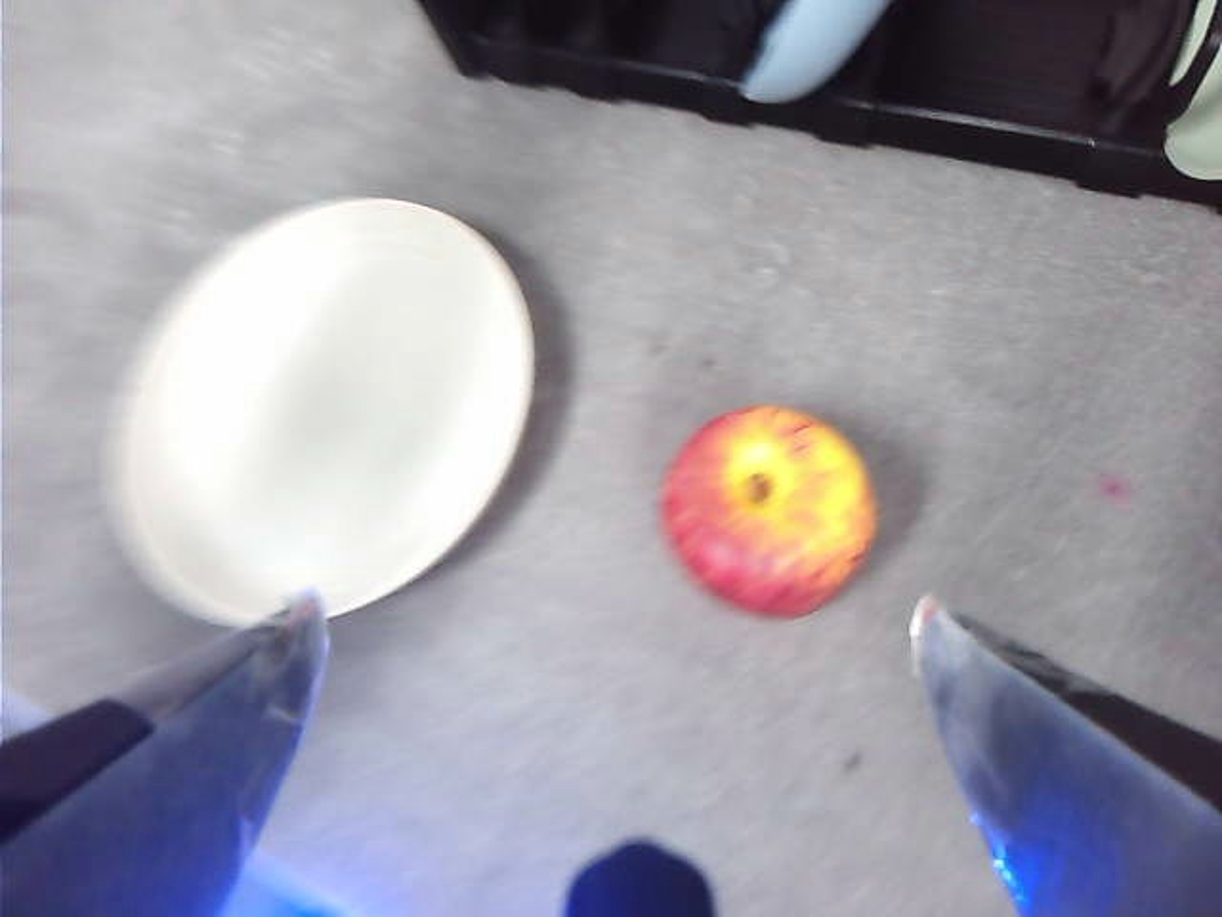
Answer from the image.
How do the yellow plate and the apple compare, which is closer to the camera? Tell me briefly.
The apple, I think.
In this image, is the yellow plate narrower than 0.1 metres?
No.
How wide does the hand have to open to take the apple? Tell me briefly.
I'd put it at 0.070 metres.
